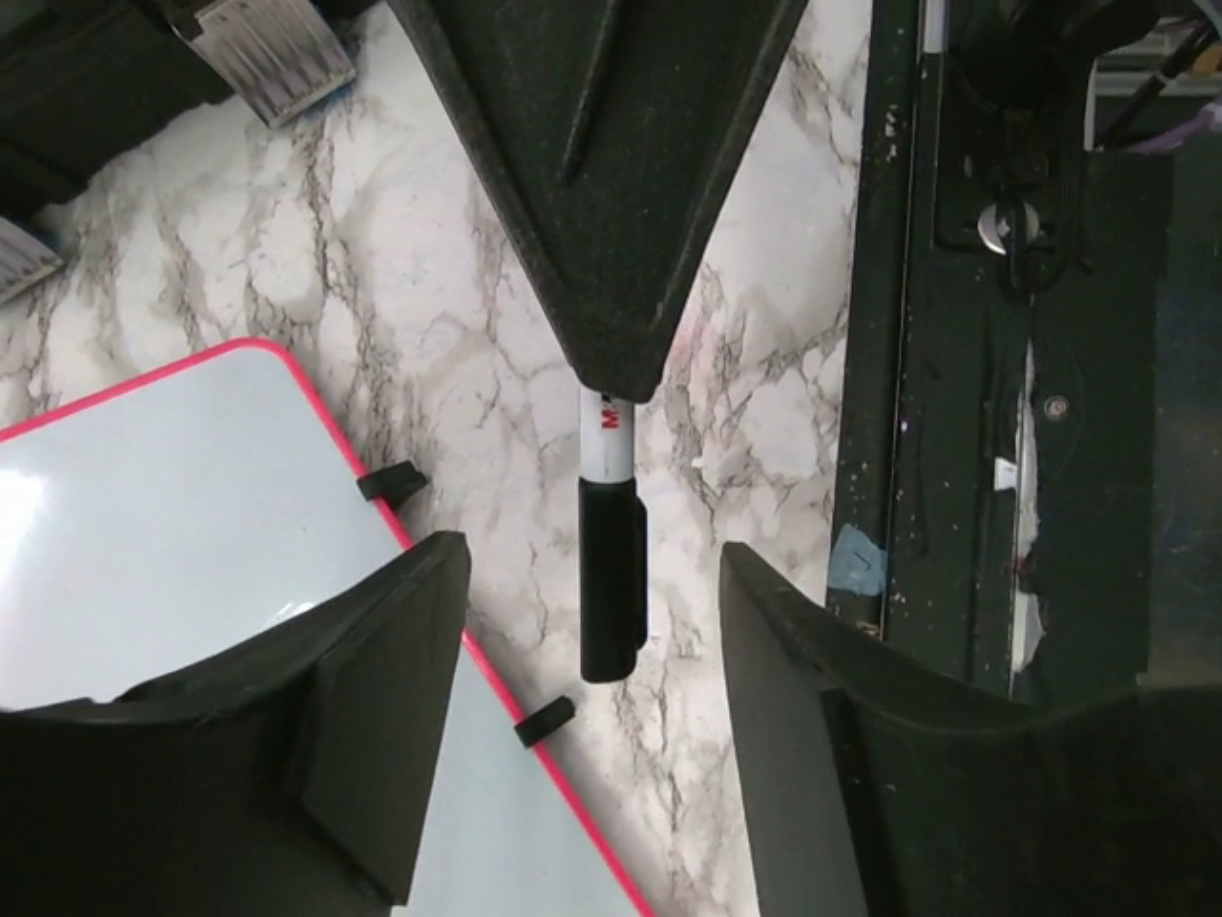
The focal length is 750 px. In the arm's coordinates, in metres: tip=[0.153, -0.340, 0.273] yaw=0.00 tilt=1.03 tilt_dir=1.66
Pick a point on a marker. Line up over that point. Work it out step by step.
Marker: at (608, 505)
Where the gripper would land: (584, 561)
Error right in the image ≈ 0.008 m
Error up in the image ≈ 0.010 m
Image right, in the arm's axes = (cos(yaw), sin(yaw)) = (cos(0.00), sin(0.00)) = (1.000, 0.000)
Image up, in the arm's axes = (-sin(yaw), cos(yaw)) = (0.000, 1.000)
Move = error right × image right + error up × image up = 0.008 × (1.000, 0.000) + 0.010 × (0.000, 1.000) = (0.008, 0.010) m
Target = tip + move = (0.153, -0.340) + (0.008, 0.010) = (0.161, -0.330) m
Distance to move = √(0.008² + 0.010²) = 0.013 m
Lined up before moving (within 0.02 m)? 0.013 < 0.02, so yes
